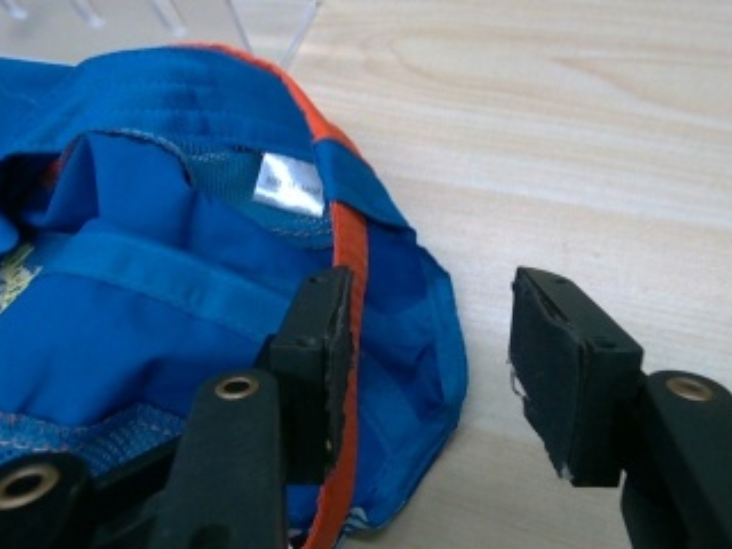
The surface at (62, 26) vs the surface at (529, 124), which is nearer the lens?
The surface at (529, 124).
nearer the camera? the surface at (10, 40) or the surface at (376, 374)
The surface at (376, 374).
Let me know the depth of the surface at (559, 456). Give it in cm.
About 7.7 cm.
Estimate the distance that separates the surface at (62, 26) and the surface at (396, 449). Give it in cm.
About 21.4 cm.
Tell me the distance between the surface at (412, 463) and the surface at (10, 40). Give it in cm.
About 25.1 cm.
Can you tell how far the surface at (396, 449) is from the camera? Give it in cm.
About 13.1 cm.
